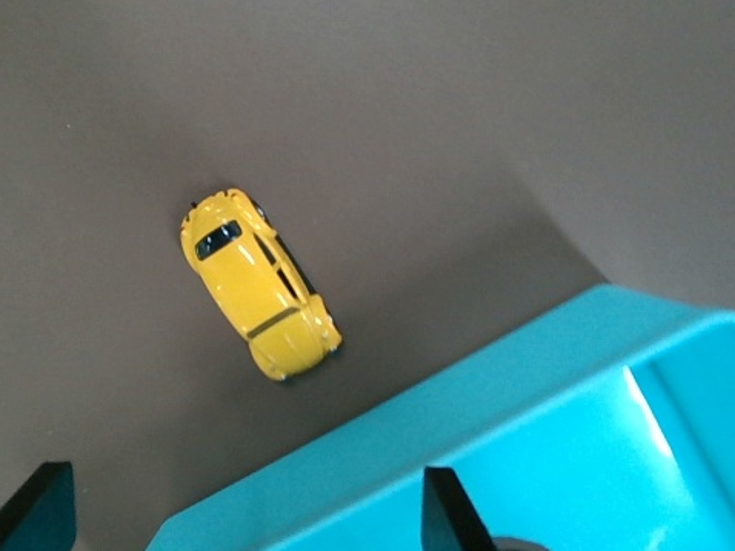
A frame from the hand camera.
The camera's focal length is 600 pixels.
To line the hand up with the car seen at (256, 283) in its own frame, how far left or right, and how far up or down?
Left by 6 millimetres, up by 33 millimetres
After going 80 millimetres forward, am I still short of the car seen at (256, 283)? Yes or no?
Yes
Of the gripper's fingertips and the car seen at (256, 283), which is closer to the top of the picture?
The car seen at (256, 283)
